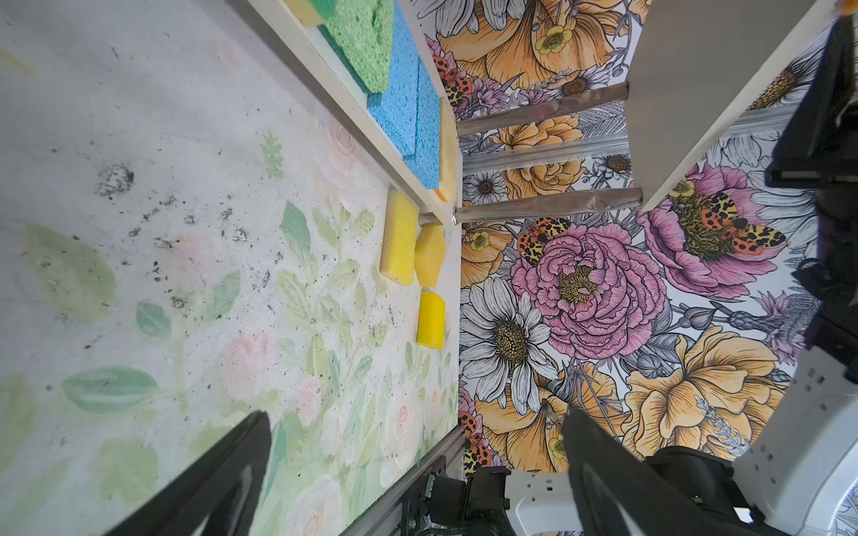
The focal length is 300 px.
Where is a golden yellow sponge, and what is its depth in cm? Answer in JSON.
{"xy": [448, 142], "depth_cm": 41.9}
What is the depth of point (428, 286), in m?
0.54
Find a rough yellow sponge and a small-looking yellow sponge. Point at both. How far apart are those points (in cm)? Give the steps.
Rough yellow sponge: pixel (400, 220), depth ≈ 42.4 cm
Small-looking yellow sponge: pixel (430, 250), depth ≈ 52.9 cm
Gap in the image plane ≈ 5.9 cm
Depth gap = 52.9 - 42.4 = 10.5 cm
Straight-line distance = sqrt(gap in the image plane^2 + depth gap^2) = sqrt(5.9^2 + 10.5^2) = 12.0 cm
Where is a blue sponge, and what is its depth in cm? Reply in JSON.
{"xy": [424, 162], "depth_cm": 33.8}
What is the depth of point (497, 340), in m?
0.84
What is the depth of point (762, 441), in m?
0.31
